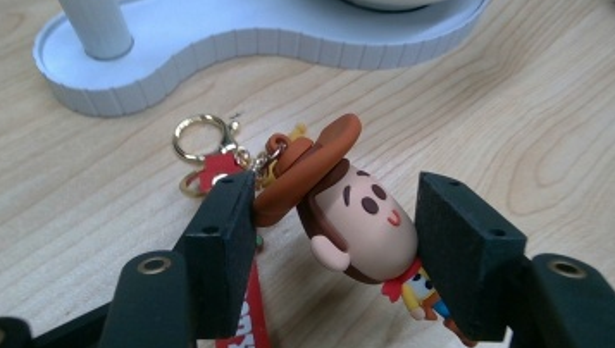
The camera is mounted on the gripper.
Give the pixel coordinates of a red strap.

(247, 335)

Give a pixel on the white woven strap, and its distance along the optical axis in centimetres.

I don't see a white woven strap.

